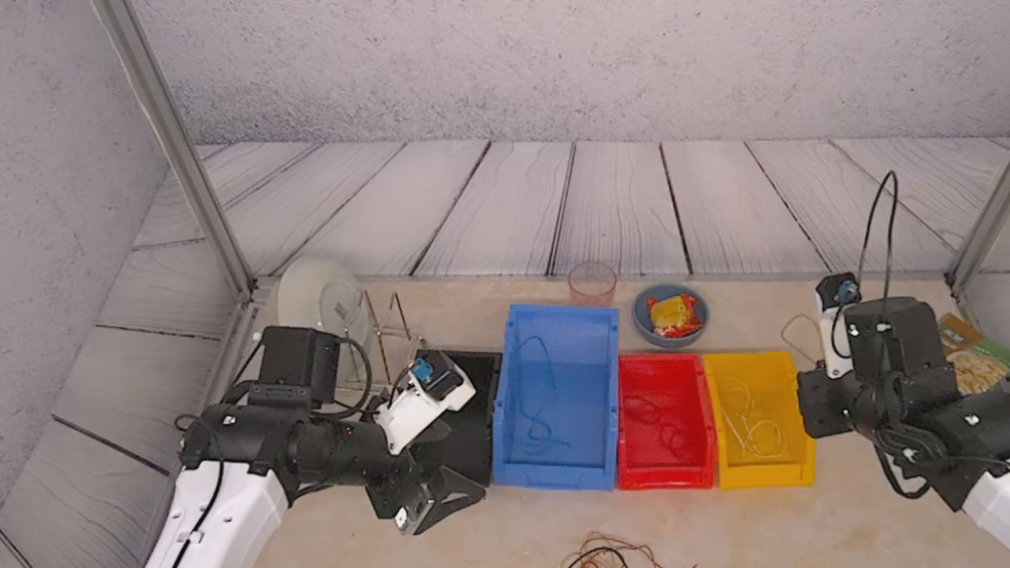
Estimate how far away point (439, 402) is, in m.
0.67
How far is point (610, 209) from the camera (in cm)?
116.5
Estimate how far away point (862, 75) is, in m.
1.01
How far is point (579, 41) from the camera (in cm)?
97.1
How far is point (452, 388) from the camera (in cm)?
66.5
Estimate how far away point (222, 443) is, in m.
0.53
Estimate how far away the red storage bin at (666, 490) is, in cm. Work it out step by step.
Edges: (618, 491), (715, 489)
Physical span: about 12.5 cm
Span in the image = sqrt((715 - 618)^2 + (491 - 489)^2) = 97 px
Focal length: about 760 px
Distance = focal length * physical span / span in the image = 760 * 12.5 / 97 = 97.9 cm
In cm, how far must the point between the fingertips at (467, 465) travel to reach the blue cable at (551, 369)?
37.3
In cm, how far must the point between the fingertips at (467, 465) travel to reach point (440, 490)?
9.8
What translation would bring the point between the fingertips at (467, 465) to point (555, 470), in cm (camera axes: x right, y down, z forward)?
8.5, 4.2, 20.7
